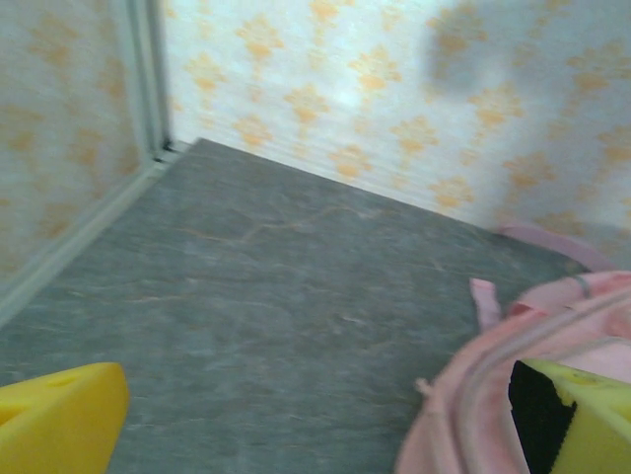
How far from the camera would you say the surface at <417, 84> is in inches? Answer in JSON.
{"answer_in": 17}
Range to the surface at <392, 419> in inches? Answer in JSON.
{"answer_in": 13}
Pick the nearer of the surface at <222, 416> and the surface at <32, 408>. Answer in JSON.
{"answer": "surface at <32, 408>"}
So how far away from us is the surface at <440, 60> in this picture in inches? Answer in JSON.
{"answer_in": 16}
